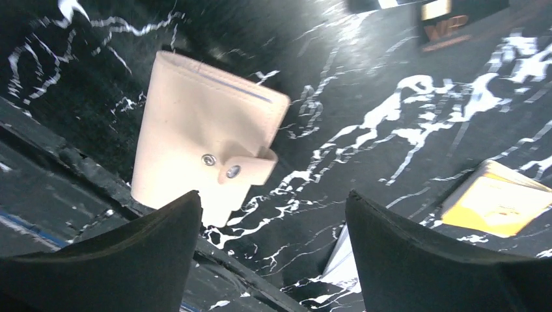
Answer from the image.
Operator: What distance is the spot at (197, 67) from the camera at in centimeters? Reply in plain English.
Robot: Approximately 15.3 cm.
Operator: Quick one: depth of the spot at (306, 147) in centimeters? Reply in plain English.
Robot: Somewhere near 20.5 cm.
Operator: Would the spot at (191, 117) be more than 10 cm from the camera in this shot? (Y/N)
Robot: Y
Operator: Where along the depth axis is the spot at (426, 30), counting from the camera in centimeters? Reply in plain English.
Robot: Somewhere near 16.4 cm.
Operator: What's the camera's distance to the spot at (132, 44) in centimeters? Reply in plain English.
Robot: Roughly 15.6 cm from the viewpoint.
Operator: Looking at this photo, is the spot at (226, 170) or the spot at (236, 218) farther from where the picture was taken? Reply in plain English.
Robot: I'd go with the spot at (236, 218).
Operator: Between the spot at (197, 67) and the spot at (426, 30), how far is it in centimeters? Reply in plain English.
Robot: ~13.4 cm
